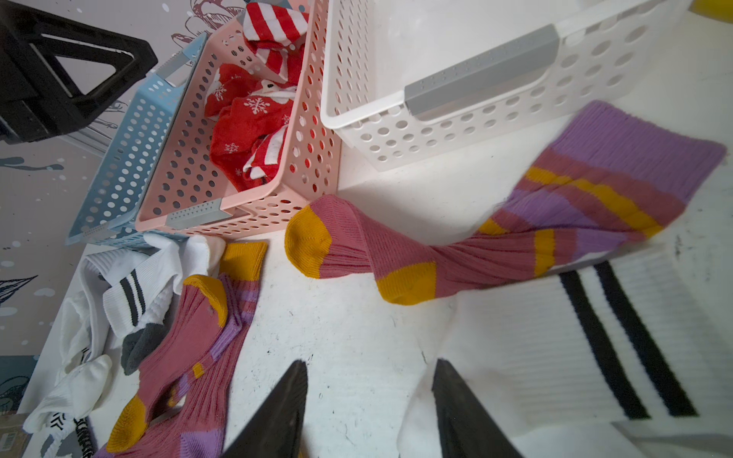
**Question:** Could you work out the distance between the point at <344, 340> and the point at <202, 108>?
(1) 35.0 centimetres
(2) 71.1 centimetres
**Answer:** 1

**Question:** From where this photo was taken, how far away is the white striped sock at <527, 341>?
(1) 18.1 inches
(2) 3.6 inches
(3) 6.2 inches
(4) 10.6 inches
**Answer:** 3

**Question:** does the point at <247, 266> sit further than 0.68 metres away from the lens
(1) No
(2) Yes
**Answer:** 1

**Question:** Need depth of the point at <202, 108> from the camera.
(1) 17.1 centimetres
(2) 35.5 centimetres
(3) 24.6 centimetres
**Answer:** 2

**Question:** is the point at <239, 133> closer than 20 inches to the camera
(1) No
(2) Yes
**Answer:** 2

